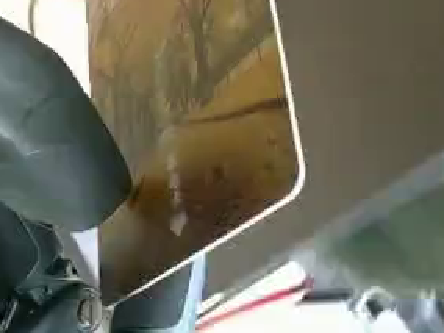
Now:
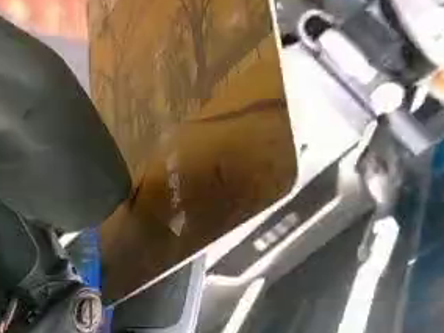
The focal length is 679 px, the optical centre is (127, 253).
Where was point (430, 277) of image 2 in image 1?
out of view
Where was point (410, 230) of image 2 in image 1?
out of view
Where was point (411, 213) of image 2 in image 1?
out of view
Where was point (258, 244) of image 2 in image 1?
out of view
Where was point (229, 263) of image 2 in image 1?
out of view
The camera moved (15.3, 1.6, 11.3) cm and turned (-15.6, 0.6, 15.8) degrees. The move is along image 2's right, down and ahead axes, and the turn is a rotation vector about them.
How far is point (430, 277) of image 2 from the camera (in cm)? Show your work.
Same point in image 1: out of view, so can't triangulate
Depth by eye ≈ 414.7 cm
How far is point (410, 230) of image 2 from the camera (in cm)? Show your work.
Same point in image 1: out of view, so can't triangulate
Depth by eye ≈ 468.6 cm
